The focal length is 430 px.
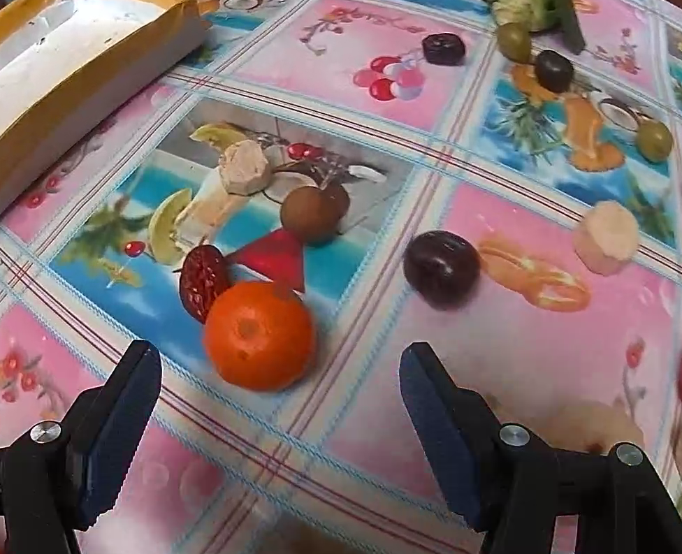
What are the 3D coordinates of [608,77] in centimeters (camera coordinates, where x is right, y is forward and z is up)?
(20.2, 24.3, 13.5)

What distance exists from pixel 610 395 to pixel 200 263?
166 millimetres

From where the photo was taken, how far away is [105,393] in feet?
0.275

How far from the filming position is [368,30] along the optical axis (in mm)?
255

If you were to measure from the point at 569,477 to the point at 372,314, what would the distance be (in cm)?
9.6

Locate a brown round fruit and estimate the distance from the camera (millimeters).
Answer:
(315, 211), 157 millimeters

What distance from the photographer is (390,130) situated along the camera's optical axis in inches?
8.00

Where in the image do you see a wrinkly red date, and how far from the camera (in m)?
(204,277), 0.146 m

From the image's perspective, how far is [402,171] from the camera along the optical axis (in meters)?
0.190

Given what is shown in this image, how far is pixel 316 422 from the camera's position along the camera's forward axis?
13.8cm

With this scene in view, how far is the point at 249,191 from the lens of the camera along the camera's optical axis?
0.181 m

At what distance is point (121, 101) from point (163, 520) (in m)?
0.218

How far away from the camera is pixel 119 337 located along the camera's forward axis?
149mm

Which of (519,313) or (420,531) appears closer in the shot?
(420,531)

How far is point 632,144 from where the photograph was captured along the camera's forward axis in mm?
209

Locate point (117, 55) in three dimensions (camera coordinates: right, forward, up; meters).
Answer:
(-0.119, 0.187, 0.120)

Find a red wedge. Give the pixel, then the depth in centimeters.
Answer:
(272,258), 16.8 centimeters

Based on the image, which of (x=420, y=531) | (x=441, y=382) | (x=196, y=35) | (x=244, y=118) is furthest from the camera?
(x=196, y=35)

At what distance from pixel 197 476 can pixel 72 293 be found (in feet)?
0.312

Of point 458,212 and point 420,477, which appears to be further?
point 458,212
